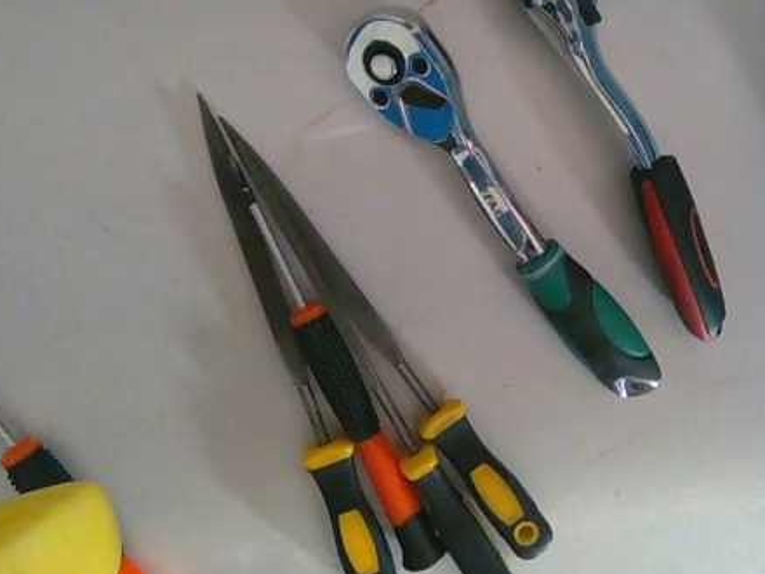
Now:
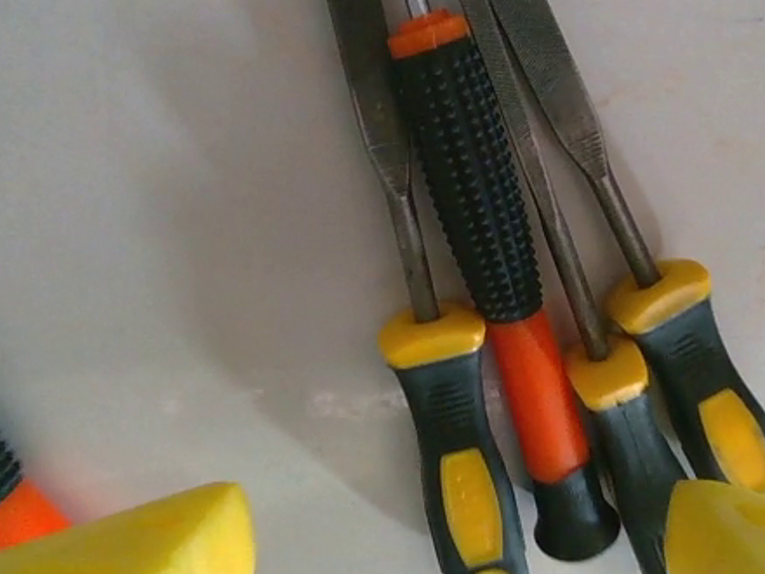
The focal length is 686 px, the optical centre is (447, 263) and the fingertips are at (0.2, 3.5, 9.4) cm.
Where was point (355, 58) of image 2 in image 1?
[276, 328]
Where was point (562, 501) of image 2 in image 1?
[409, 535]
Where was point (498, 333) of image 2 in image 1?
[360, 447]
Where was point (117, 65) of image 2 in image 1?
[169, 343]
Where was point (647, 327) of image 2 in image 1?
[434, 434]
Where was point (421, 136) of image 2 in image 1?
[309, 358]
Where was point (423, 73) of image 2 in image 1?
[305, 333]
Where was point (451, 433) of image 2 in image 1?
[342, 502]
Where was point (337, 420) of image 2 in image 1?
[286, 506]
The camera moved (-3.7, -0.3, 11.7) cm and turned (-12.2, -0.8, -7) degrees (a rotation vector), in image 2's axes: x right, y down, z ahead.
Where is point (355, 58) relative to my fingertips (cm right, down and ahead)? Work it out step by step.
Same point in image 1: (276, 328)
Lens distortion: small
Without the rotation = (276, 328) rotated by (12.2, 0.8, 7) degrees = (288, 161)
Disparity in y = 161 − 58 = 103 px
Pixels from centre = 161 − 263 = -102 px
Depth = (focal length × move down − pixels from centre × move ahead) ÷ disparity = (686 × (-0.3) − (-102) × 11.7) ÷ 103 = (-205.8 − (-1193.4)) ÷ 103 = 987.6 ÷ 103 = 9.6 cm
Right of the camera = (x − centre x) × depth ÷ focal length = (355 − 447) × 9.6 ÷ 686 = -1.3 cm
Down from the camera = (y − centre y) × depth ÷ focal length = (58 − 263) × 9.6 ÷ 686 = -2.9 cm
From the fingertips = (right, down, depth) − fingertips = (-1.3, -2.9, 9.6) − (0.2, 3.5, 9.4) = (-1.5, -6.4, 0.2) cm
Between the fingers? no
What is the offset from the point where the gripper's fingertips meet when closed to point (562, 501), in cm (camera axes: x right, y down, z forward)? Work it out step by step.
Same point in image 1: (409, 535)
Lens distortion: small
Without the rotation = (409, 535) rotated by (12.2, 0.8, 7) degrees = (398, 372)
Disparity in x = 398 − 562 = -164 px
Pixels from centre = 398 − 447 = -49 px
Depth = (focal length × move right − pixels from centre × move ahead) ÷ disparity = (686 × (-3.7) − (-49) × 11.7) ÷ (-164) = (-2538.2 − (-573.3)) ÷ (-164) = -1964.9 ÷ (-164) = 12.0 cm
Right of the camera = (x − centre x) × depth ÷ focal length = (562 − 447) × 12.0 ÷ 686 = 2.0 cm
Down from the camera = (y − centre y) × depth ÷ focal length = (501 − 263) × 12.0 ÷ 686 = 4.2 cm
From the fingertips = (right, down, depth) − fingertips = (2.0, 4.2, 12.0) − (0.2, 3.5, 9.4) = (1.8, 0.7, 2.6) cm
Between the fingers? no
